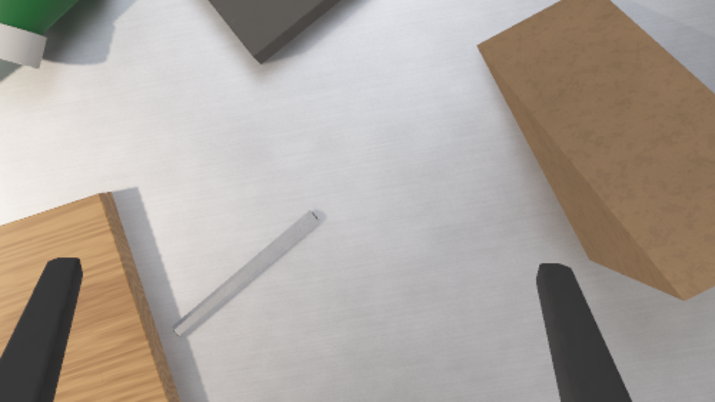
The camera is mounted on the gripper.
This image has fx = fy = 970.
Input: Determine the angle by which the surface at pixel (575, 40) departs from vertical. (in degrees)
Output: 40°.
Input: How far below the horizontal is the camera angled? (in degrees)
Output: 88°.
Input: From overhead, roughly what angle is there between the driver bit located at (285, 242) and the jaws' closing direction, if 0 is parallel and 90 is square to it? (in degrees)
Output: 41°.
